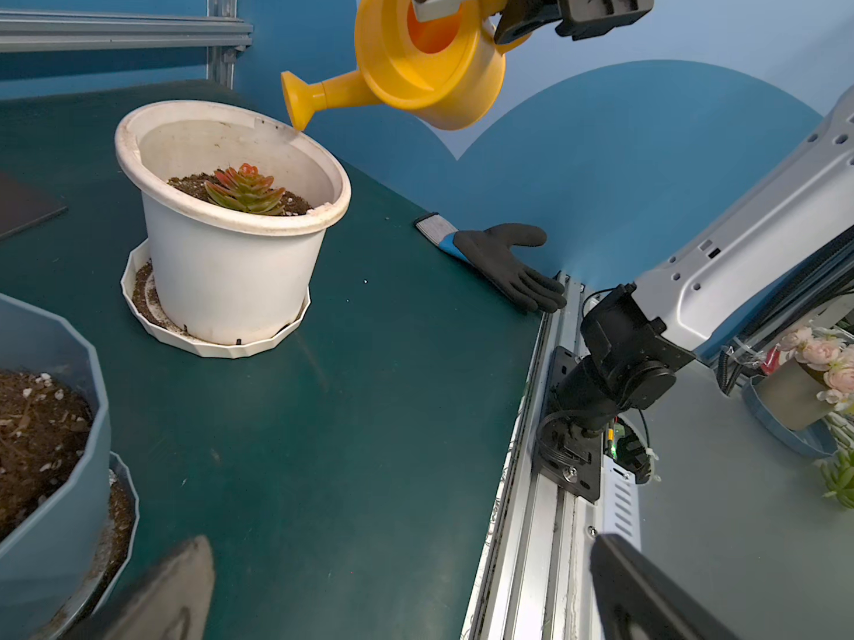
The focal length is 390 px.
Question: To pick up the white pot at 225,279, how wide is it across?
(A) 42 millimetres (B) 66 millimetres (C) 102 millimetres (D) 158 millimetres
Answer: D

Question: Of the white pot at 225,279 and the black glove at 504,261, which has the smaller depth?
(A) the black glove (B) the white pot
Answer: B

Question: I'm wondering how far the succulent at 243,189 is from the yellow watering can at 432,61.
(A) 30 millimetres (B) 167 millimetres (C) 94 millimetres (D) 53 millimetres
Answer: B

Question: Report the depth value at the yellow watering can at 432,61.
(A) 453 millimetres (B) 754 millimetres (C) 272 millimetres (D) 164 millimetres
Answer: C

Question: Could you work out the distance between the white pot at 225,279 and the spout at 300,101?
(A) 85 millimetres (B) 154 millimetres
Answer: B

